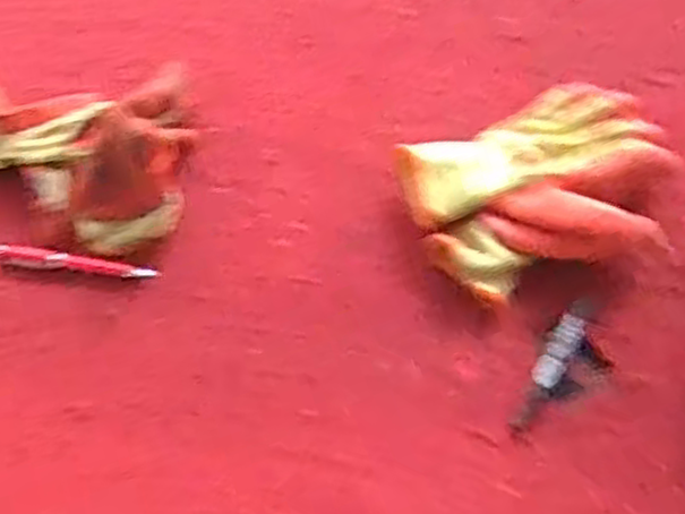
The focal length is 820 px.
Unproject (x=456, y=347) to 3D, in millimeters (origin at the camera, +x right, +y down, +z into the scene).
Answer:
(98, 76, 723)

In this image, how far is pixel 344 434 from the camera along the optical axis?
2.271 feet

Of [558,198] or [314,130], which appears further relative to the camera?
[314,130]

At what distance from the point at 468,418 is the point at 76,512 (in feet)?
1.072

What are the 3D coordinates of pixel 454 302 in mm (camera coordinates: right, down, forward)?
(98, 39, 734)

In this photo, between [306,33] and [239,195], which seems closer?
[239,195]

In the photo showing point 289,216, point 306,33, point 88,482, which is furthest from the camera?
point 306,33

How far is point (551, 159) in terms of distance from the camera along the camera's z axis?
0.739 meters

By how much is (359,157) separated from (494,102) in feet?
0.534

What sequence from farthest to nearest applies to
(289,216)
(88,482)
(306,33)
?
(306,33) → (289,216) → (88,482)

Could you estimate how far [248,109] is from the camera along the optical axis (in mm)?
787

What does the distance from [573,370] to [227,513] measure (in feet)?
1.008

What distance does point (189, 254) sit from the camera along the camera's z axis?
2.443 ft

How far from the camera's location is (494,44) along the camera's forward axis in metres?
0.853

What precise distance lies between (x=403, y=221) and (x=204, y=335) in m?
0.207

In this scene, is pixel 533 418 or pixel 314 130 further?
pixel 314 130

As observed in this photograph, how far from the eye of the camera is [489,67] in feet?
2.786

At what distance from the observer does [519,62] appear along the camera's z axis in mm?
855

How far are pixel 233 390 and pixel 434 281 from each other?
0.657ft

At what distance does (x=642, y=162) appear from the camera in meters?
0.728

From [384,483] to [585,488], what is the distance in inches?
6.33

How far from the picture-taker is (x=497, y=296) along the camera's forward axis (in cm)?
72.4

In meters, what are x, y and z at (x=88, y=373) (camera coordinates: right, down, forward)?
(-0.224, 0.102, 0.726)
